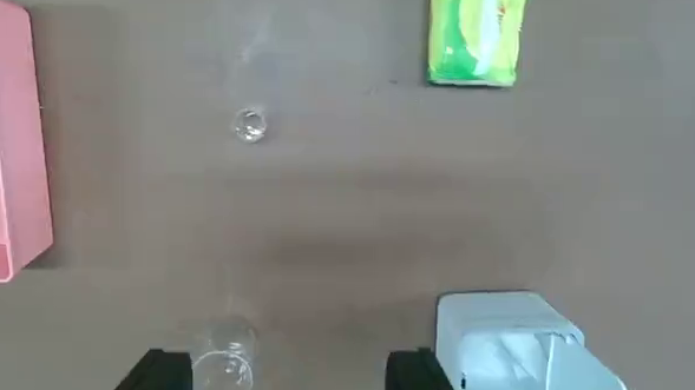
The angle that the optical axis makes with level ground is 77 deg.
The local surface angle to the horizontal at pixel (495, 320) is 86 deg.
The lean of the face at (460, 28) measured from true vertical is 58 deg.
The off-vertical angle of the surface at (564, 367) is 1 deg.
